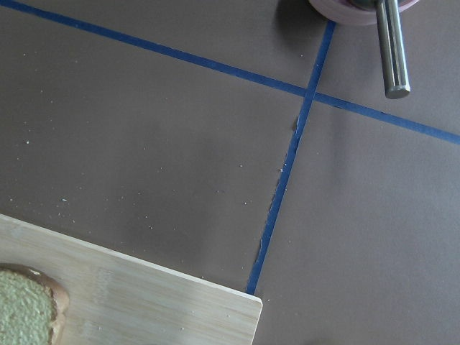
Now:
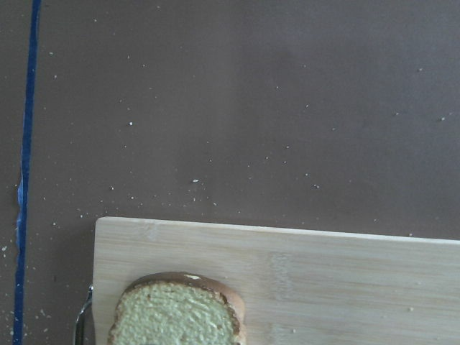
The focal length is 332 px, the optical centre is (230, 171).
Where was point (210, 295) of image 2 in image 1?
[42, 289]
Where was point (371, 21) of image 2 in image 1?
[219, 124]
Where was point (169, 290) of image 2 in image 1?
[12, 278]
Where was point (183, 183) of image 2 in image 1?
[54, 199]
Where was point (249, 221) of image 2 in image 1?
[94, 240]
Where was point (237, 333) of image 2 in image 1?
[53, 320]
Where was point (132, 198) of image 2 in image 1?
[11, 200]
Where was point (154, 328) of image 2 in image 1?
out of view
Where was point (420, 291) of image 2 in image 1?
[194, 318]
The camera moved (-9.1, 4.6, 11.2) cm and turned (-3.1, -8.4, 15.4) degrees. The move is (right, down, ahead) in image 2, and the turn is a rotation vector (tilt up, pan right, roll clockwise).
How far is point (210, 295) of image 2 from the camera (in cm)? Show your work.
Match in image 1: (42, 289)
Lens distortion: small
Corrected for the turn = (42, 289) rotated by (3.1, 8.4, -15.4) degrees = (136, 298)
Disparity in x = 136 − 210 = -74 px
Pixels from centre = 136 − 230 = -94 px
Depth = (focal length × move right − pixels from centre × move ahead) ÷ disparity = (332 × (-9.1) − (-94) × 11.2) ÷ (-74) = (-3021.2 − (-1052.8)) ÷ (-74) = -1968.4 ÷ (-74) = 26.6 cm
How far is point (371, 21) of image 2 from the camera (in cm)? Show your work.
Match in image 1: (219, 124)
Lens distortion: small
Corrected for the turn = (219, 124) rotated by (3.1, 8.4, -15.4) degrees = (253, 104)
Disparity in x = 253 − 371 = -118 px
Pixels from centre = 253 − 230 = 23 px
Depth = (focal length × move right − pixels from centre × move ahead) ÷ disparity = (332 × (-9.1) − 23 × 11.2) ÷ (-118) = (-3021.2 − 257.6) ÷ (-118) = -3278.8 ÷ (-118) = 27.8 cm
